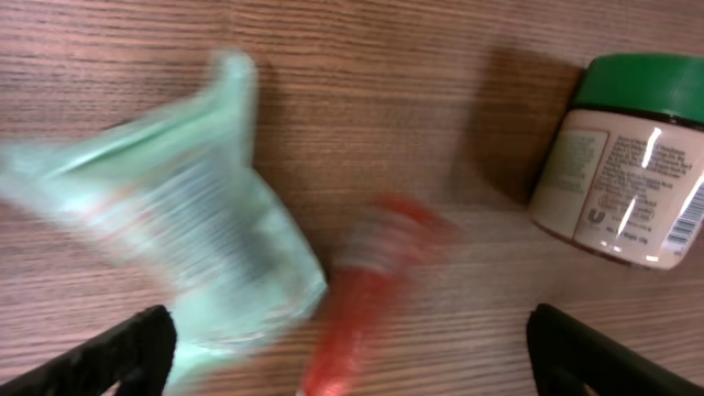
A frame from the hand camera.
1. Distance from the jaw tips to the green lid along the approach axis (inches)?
3.0 in.
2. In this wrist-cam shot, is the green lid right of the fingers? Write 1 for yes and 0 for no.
1
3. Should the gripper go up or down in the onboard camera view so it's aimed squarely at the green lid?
Up.
